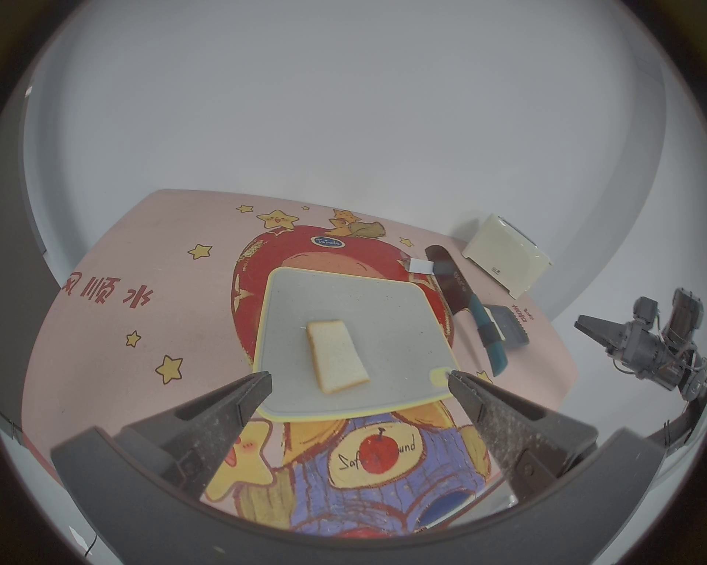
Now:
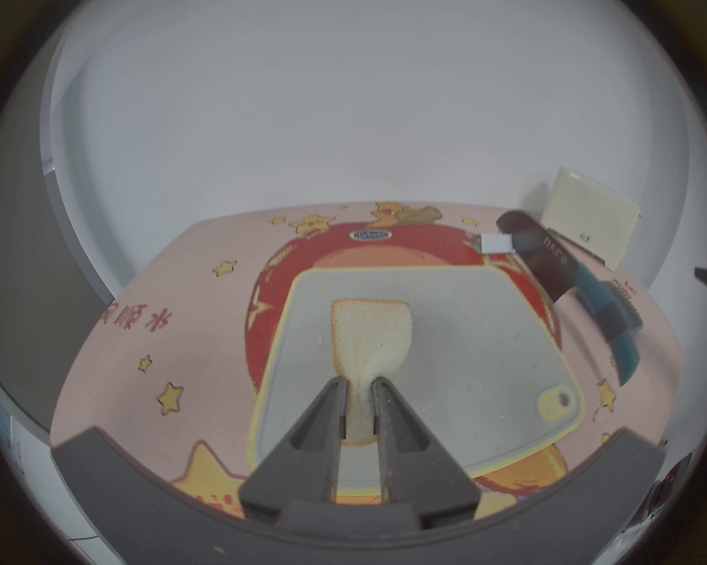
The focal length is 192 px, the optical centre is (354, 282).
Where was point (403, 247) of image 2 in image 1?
[352, 258]
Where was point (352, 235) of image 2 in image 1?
[313, 240]
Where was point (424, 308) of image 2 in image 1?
[363, 307]
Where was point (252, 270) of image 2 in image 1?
[228, 258]
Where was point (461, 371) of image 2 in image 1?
[383, 349]
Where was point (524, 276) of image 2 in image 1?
[436, 293]
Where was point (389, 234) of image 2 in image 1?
[342, 244]
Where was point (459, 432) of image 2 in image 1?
[381, 384]
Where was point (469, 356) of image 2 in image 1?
[388, 341]
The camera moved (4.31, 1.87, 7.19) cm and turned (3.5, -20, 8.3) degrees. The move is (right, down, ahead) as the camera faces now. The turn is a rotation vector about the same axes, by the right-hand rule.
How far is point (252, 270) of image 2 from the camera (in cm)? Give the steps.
Same point in image 1: (228, 258)
Lens distortion: too large to triangulate
Estimated depth ≈ 23.9 cm
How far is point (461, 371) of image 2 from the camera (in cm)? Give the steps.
Same point in image 1: (383, 349)
Lens distortion: too large to triangulate
Estimated depth ≈ 12.5 cm
